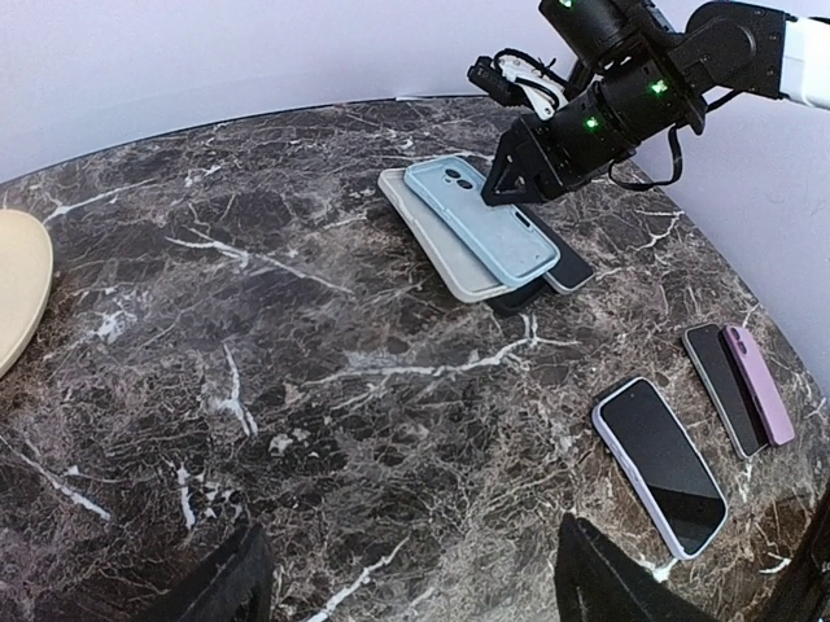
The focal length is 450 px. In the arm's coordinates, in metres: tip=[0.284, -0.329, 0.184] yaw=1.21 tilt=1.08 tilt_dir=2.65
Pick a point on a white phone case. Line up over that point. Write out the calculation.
White phone case: pixel (464, 275)
Going straight down, the gripper lands at: (347, 581)
Gap right in the image ~ 0.077 m
Gap up in the image ~ 0.220 m
Image right, in the arm's axes = (cos(yaw), sin(yaw)) = (cos(1.21), sin(1.21)) = (0.353, 0.936)
Image up, in the arm's axes = (-sin(yaw), cos(yaw)) = (-0.936, 0.353)
Move = gap right * image right + gap up * image up = 0.077 * (0.353, 0.936) + 0.220 * (-0.936, 0.353) = (-0.179, 0.150) m
New position = tip + move = (0.284, -0.329) + (-0.179, 0.150) = (0.105, -0.179) m
Length of the move = sqrt((-0.179)**2 + 0.150**2) = 0.234 m
Lined up already (within 0.02 m)? 0.234 >= 0.02, so no
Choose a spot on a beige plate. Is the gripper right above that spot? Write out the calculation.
Beige plate: pixel (23, 239)
Going straight down, the gripper lands at: (347, 581)
Gap right in the image ~ -0.306 m
Gap up in the image ~ 0.213 m
Image right, in the arm's axes = (cos(yaw), sin(yaw)) = (cos(1.21), sin(1.21)) = (0.353, 0.936)
Image up, in the arm's axes = (-sin(yaw), cos(yaw)) = (-0.936, 0.353)
Move = gap right * image right + gap up * image up = -0.306 * (0.353, 0.936) + 0.213 * (-0.936, 0.353) = (-0.307, -0.211) m
New position = tip + move = (0.284, -0.329) + (-0.307, -0.211) = (-0.023, -0.540) m
Length of the move = sqrt((-0.307)**2 + (-0.211)**2) = 0.373 m
Lined up (within 0.02 m)? 0.373 >= 0.02, so no
